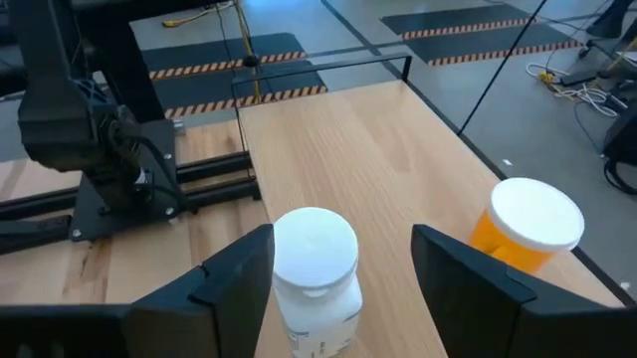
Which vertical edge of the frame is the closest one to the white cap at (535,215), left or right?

right

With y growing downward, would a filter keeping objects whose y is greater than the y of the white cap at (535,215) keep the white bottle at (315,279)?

yes

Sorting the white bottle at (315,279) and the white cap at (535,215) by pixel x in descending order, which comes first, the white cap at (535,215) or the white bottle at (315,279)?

the white cap

